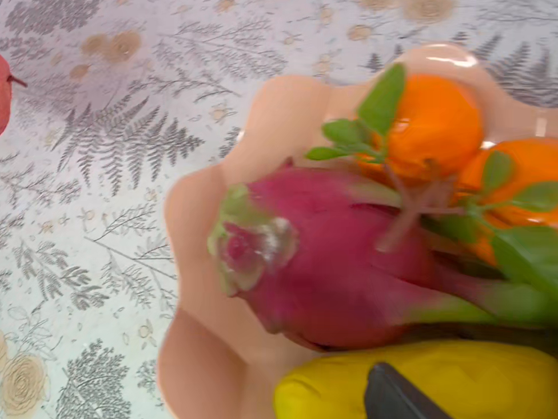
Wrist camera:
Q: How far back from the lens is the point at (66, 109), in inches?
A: 14.0 inches, roughly.
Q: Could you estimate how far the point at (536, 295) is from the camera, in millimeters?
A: Roughly 208 millimeters from the viewpoint.
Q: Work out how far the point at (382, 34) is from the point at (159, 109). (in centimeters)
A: Roughly 20.2 centimeters.
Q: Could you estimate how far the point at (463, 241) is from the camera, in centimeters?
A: Its depth is about 22.8 centimeters.
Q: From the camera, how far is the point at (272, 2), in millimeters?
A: The camera is 378 millimeters from the point at (272, 2).
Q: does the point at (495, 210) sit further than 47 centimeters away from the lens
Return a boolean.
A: False
